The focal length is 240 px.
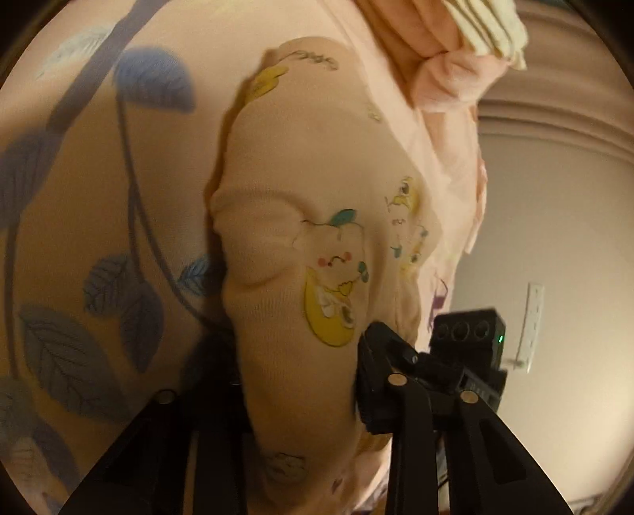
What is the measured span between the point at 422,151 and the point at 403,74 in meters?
0.105

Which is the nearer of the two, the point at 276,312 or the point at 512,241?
the point at 276,312

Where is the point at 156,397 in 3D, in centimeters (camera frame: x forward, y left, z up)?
(6.3, 5.6, -4.7)

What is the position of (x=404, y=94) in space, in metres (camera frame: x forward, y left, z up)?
(0.202, -0.101, 0.188)

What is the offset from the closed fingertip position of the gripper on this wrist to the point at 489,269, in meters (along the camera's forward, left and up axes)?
(0.835, -0.878, 0.017)

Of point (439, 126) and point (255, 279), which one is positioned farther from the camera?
point (439, 126)

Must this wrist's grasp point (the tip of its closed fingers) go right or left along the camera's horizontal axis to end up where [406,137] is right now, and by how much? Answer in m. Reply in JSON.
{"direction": "right", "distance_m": 0.094}

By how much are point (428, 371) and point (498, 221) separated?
1252 mm

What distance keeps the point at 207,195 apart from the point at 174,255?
0.076 ft

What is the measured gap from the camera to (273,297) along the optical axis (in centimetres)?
7.1

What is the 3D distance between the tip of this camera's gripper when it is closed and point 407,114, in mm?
234

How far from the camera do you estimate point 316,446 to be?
0.068 m

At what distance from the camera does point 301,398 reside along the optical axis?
0.227ft

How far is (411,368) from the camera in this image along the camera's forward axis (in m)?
0.121

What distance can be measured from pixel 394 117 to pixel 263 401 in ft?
0.740

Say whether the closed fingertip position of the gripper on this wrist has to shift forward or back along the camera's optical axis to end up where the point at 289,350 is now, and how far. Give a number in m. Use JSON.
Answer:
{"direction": "back", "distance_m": 0.060}

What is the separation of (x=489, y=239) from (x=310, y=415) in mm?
1284

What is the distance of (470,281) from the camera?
3.321 feet

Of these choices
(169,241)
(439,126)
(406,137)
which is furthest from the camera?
(439,126)

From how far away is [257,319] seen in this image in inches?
2.78

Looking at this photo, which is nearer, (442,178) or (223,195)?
(223,195)

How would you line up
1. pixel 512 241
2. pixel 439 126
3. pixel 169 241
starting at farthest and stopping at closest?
pixel 512 241
pixel 439 126
pixel 169 241

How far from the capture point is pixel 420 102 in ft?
0.679

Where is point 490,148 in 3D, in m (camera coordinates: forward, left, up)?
(1.000, -1.038, 0.688)

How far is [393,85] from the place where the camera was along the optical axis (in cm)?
17.5

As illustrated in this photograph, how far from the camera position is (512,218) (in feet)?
2.992
